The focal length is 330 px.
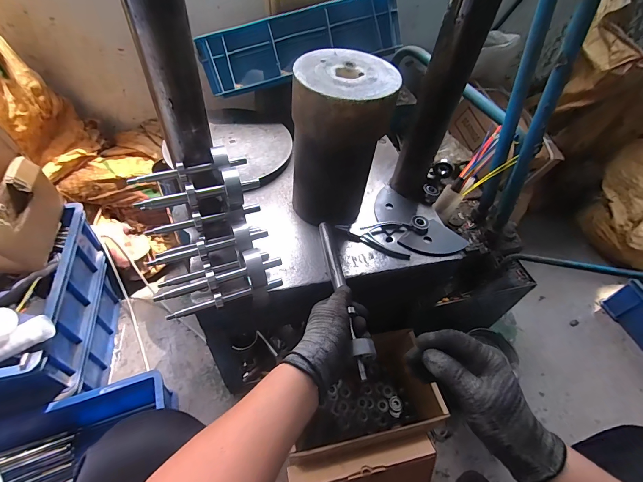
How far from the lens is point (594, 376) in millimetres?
958

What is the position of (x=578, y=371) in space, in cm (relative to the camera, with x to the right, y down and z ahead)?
(72.1, 36.7, 95.5)

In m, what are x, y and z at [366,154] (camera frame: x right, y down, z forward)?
(0.073, -0.140, 0.535)

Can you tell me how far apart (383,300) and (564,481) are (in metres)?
0.507

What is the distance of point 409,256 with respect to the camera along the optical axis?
583 mm

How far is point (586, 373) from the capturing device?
962 mm

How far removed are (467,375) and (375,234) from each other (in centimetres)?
31.2

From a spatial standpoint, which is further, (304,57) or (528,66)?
(528,66)

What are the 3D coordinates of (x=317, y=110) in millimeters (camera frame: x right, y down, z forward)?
(-5, -168, 423)

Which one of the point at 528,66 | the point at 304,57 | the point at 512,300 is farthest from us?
the point at 512,300

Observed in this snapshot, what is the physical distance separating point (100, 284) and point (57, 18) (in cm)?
67.2

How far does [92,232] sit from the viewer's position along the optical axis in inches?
33.56

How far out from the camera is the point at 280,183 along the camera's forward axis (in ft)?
2.212

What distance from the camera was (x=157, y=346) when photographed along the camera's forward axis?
0.898 m

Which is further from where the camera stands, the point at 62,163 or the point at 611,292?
the point at 611,292

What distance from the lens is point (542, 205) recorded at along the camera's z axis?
1405 mm

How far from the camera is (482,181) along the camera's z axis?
0.687 meters

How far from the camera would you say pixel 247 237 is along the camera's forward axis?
1.486 ft

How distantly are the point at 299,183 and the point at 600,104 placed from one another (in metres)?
0.999

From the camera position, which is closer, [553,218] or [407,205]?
[407,205]

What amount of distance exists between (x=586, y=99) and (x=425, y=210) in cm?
71.9

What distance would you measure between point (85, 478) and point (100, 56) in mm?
1001

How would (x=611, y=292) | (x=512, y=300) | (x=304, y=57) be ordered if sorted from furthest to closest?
(x=611, y=292) → (x=512, y=300) → (x=304, y=57)
